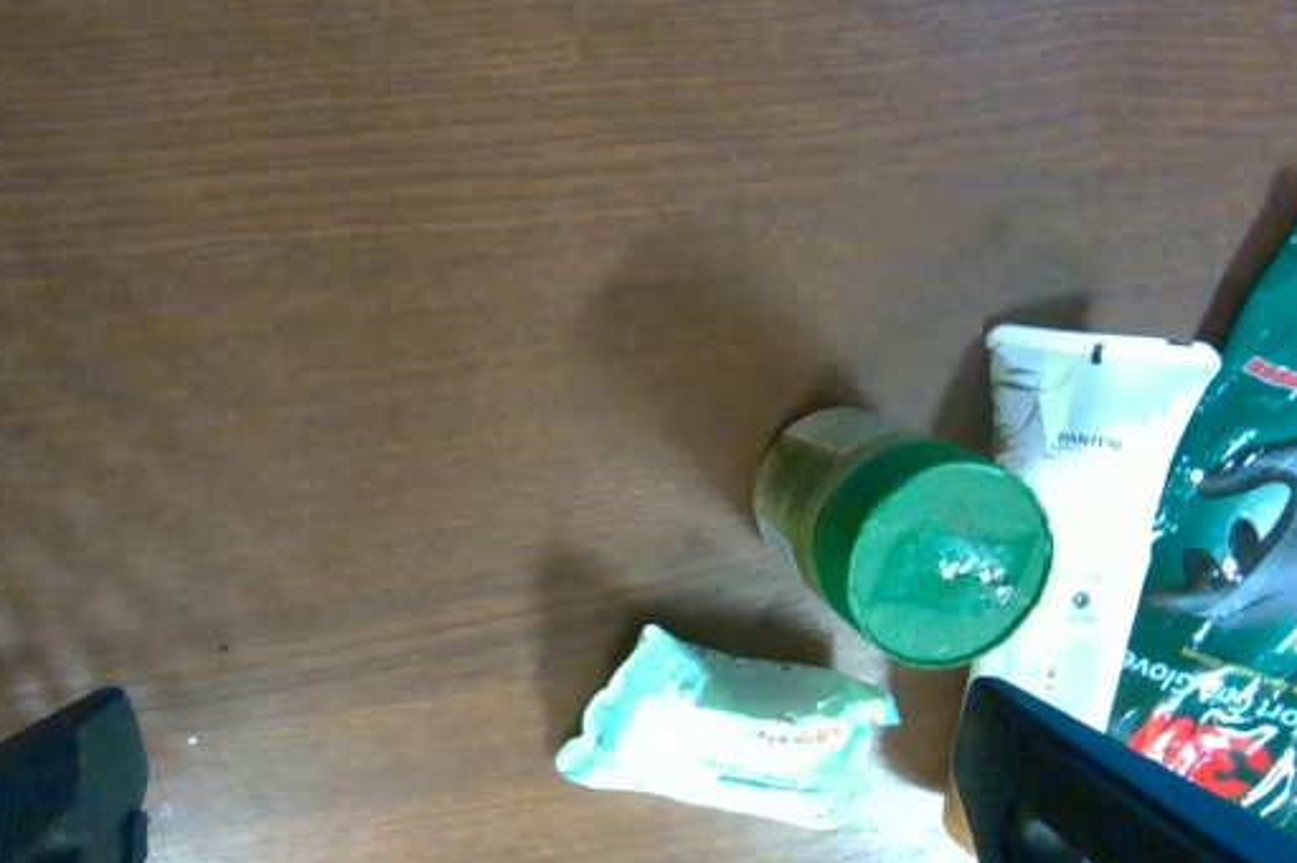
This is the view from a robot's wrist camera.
(1) To reach the green packet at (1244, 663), does the green-lidded jar need to go left or right, judging by the image?
Solution: right
(2) Would you say the green-lidded jar is wider than 0.1m? (yes/no)
Solution: no
(3) can you tell me if the green packet is down or up from the green-lidded jar in the picture?
Solution: down
